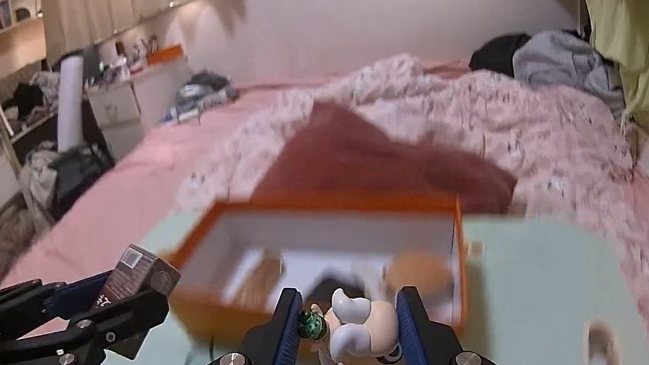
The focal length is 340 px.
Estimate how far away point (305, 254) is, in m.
0.353
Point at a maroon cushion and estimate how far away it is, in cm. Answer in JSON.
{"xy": [338, 152], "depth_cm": 45.2}
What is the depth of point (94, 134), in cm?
137.8
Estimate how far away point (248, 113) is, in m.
1.247
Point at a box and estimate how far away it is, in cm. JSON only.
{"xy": [320, 233], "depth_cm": 33.4}
